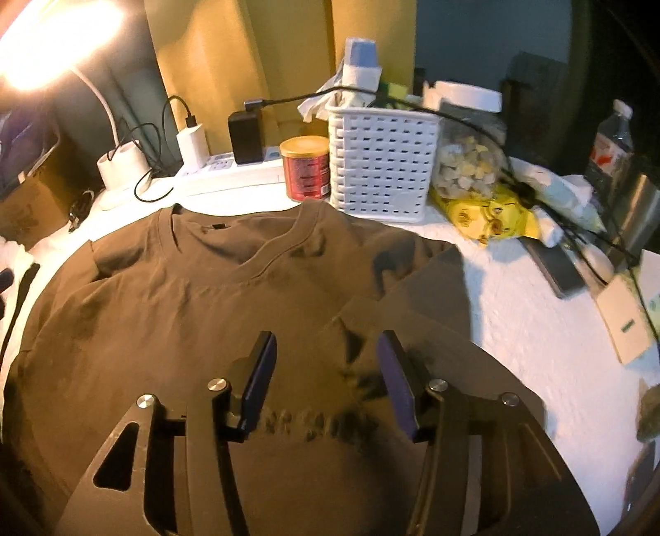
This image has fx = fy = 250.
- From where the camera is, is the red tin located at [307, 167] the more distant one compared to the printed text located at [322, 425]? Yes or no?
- yes
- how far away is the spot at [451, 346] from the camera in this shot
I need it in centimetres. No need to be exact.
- The spot at [451, 346] sits about 14 cm away.
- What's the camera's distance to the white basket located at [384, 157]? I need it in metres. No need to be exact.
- It's roughly 0.20 m from the lens.
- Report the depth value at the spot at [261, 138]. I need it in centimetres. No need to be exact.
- 27 cm, roughly.
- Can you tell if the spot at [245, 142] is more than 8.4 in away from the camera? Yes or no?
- yes
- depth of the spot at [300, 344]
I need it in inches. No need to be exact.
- Looks like 6 in.
